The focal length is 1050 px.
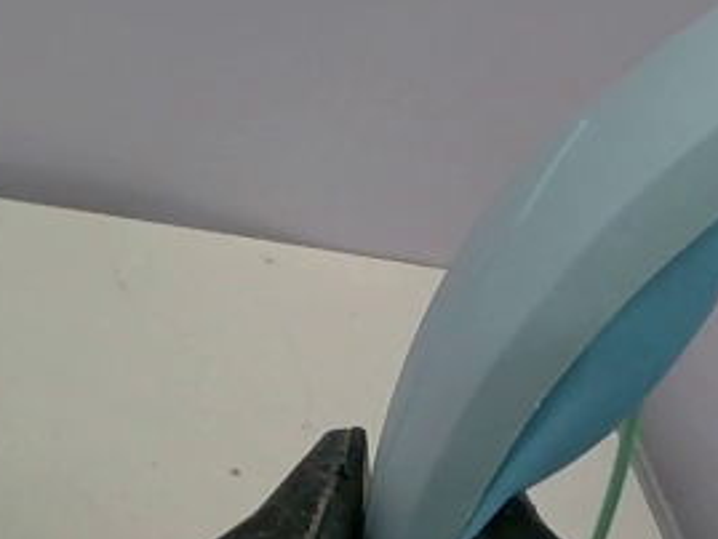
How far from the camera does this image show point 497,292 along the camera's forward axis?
0.098 m

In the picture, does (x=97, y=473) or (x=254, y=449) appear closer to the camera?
(x=97, y=473)

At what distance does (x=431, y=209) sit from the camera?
2.972 ft

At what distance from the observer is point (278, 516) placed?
4.38 inches

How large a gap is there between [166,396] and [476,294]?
25.53 inches

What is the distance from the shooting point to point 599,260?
0.092 meters

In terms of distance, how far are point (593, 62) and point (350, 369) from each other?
30.5cm

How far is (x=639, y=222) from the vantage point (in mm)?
91

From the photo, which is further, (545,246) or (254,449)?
(254,449)

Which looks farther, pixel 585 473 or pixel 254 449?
pixel 585 473

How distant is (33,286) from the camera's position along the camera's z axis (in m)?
0.732

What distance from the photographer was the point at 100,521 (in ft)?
2.113

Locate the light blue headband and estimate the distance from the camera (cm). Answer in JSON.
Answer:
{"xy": [689, 148], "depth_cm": 8.9}

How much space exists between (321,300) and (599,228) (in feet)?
2.524

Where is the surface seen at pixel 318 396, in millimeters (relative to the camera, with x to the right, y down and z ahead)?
(-29, 96, 792)

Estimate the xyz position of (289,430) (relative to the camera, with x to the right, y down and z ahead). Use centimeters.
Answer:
(-4.9, 11.7, 75.8)

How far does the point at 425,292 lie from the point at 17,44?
0.401m

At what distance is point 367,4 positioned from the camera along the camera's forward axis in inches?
28.40
